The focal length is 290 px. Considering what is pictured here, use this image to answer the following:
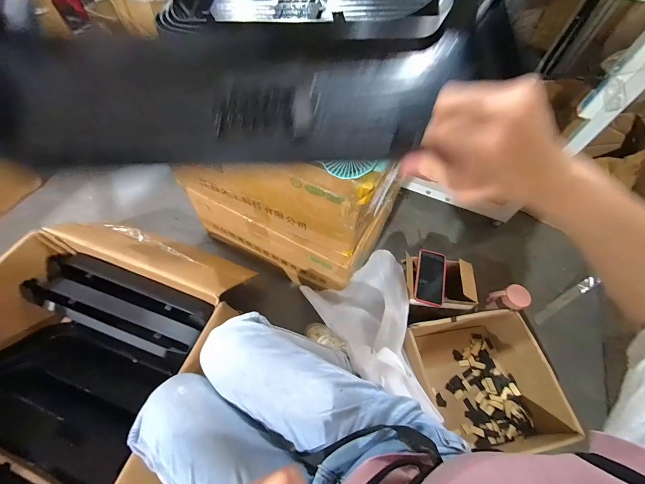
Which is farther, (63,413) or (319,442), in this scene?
(63,413)

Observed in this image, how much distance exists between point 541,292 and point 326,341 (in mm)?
778

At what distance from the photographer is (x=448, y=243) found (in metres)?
1.075

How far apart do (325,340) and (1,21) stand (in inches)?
31.58

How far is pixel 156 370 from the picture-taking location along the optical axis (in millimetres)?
792

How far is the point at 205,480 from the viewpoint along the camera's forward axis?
413 mm

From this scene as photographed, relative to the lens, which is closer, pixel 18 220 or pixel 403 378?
pixel 403 378

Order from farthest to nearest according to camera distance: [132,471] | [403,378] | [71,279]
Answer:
[71,279] → [403,378] → [132,471]

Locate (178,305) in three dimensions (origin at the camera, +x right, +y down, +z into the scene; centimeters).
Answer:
(-36.3, 16.2, 72.9)

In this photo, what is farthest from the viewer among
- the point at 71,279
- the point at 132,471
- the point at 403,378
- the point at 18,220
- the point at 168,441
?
the point at 18,220

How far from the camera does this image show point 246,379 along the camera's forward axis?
47.7cm

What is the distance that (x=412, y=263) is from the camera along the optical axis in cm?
85.1

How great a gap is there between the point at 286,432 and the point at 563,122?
1.668 m

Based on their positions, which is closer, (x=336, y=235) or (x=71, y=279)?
(x=336, y=235)

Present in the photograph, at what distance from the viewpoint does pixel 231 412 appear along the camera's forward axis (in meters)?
0.485

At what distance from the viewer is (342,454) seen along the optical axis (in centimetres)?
41.7

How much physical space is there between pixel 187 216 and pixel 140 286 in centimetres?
44.5

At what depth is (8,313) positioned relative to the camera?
2.663 feet

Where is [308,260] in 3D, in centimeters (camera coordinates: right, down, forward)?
(-4.1, 5.5, 83.7)

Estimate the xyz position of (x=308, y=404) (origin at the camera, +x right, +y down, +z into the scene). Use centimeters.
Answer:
(-2.2, 25.9, 45.5)

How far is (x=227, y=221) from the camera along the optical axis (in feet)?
2.918

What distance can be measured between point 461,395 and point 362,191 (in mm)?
677

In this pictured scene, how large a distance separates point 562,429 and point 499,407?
133mm
